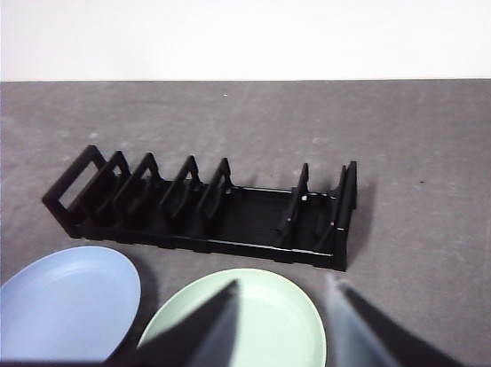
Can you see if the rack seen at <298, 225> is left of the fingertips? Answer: No
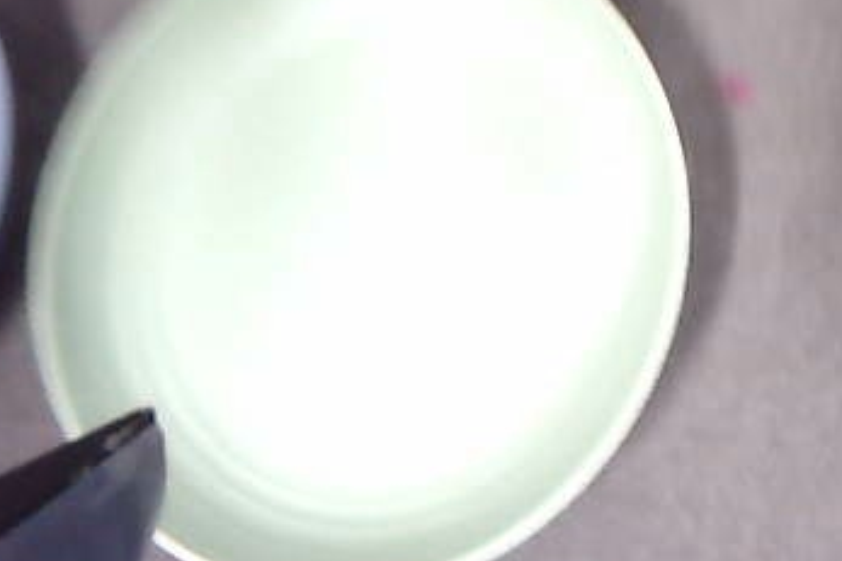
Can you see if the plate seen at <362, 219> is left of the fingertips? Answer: Yes
